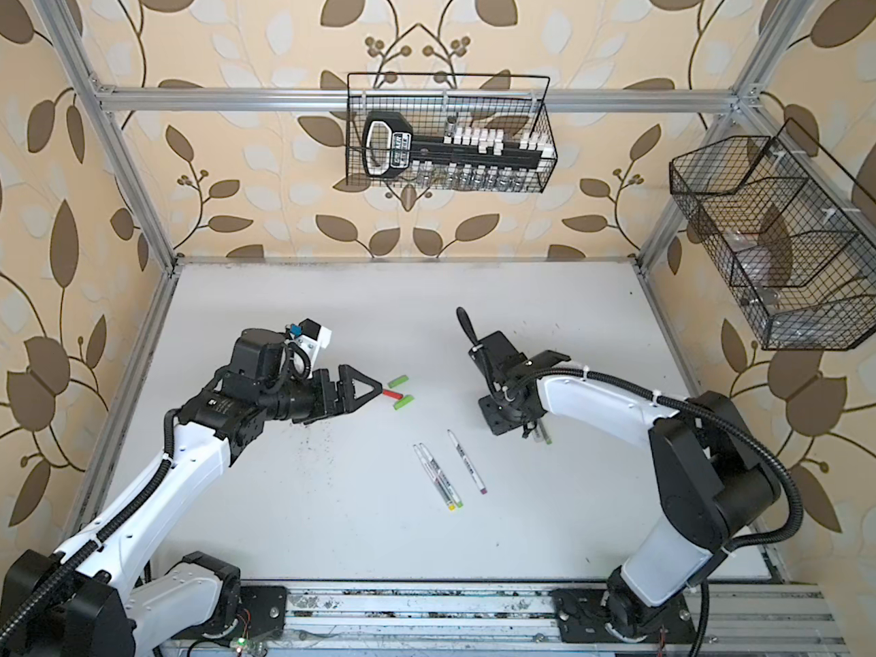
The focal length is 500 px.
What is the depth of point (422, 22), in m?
0.865
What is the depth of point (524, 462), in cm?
90.2
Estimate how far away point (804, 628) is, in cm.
74.4
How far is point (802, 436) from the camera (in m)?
0.806
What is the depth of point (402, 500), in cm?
86.8
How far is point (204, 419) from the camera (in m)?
0.571
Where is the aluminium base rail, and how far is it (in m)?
(326, 633), 0.740 m
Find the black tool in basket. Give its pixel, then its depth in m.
(392, 147), 0.860 m
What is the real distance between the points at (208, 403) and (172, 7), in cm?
69.7
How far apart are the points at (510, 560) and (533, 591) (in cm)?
5.2
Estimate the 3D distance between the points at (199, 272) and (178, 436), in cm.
77.6
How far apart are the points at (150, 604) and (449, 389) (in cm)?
63.6
